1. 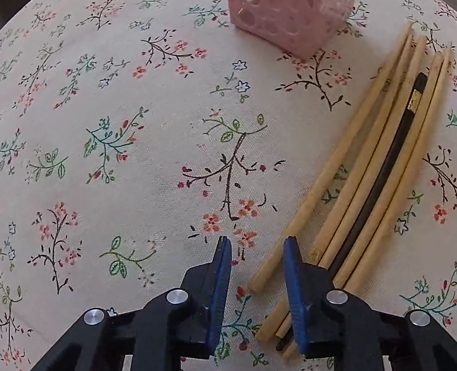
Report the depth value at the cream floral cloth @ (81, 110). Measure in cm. 17.1
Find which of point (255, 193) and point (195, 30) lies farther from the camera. point (195, 30)
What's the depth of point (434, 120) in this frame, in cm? 13.9
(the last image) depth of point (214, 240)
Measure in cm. 13.5
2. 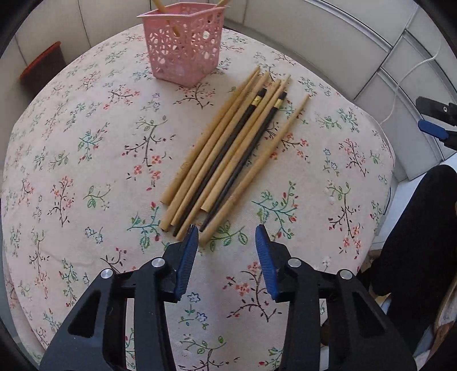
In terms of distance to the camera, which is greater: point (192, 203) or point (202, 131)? point (202, 131)
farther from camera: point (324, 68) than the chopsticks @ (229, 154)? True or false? true
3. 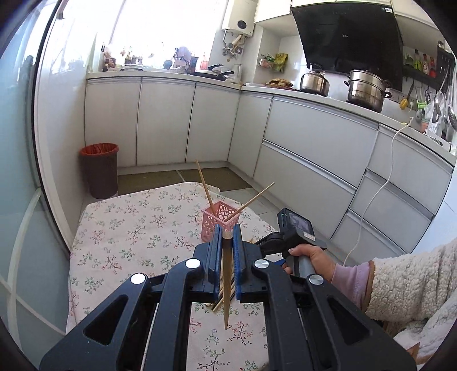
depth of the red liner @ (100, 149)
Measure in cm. 89.8
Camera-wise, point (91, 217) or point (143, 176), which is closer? point (91, 217)
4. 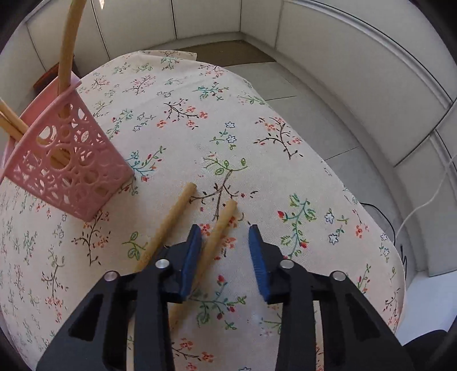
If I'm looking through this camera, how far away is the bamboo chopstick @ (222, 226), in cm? 12.0
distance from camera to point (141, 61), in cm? 22.6
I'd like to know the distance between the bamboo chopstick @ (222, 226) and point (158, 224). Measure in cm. 4.8
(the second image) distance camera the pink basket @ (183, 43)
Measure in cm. 12.7
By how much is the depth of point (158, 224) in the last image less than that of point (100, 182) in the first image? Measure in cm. 2.9
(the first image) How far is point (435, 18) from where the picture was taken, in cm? 16.6
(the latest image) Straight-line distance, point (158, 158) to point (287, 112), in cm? 52.9
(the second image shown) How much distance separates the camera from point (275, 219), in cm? 14.5
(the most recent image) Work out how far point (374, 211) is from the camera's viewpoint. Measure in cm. 38.8
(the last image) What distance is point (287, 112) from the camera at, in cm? 53.5
